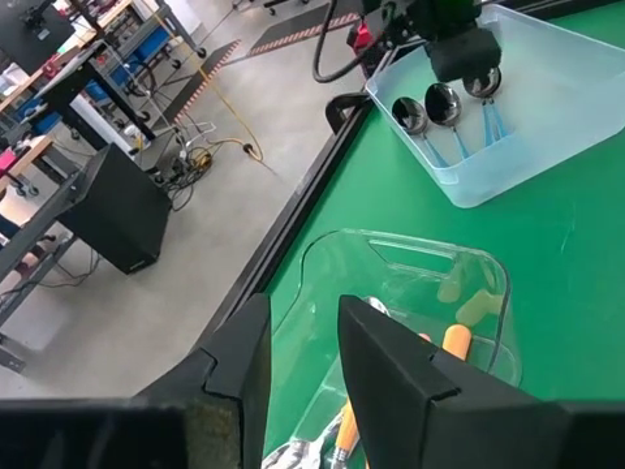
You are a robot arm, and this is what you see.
how far ahead along the gripper direction is the translucent white bin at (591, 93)
29 cm
sideways and vertical correction to aim the gripper at the translucent white bin?
right: 27 cm and up: 5 cm
